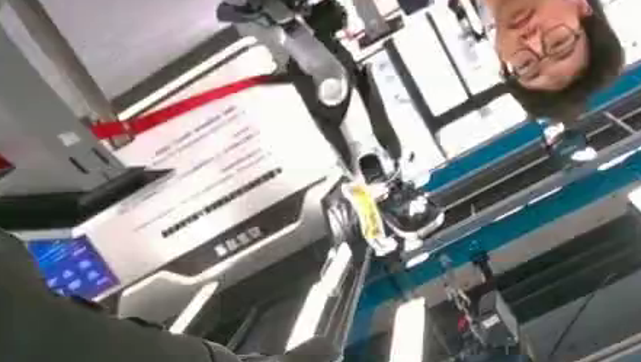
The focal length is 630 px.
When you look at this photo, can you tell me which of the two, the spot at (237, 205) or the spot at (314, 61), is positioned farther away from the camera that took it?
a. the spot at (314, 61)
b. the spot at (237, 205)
b.
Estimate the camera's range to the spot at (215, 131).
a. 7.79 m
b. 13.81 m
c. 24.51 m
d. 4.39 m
a.
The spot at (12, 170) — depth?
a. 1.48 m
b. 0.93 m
a.
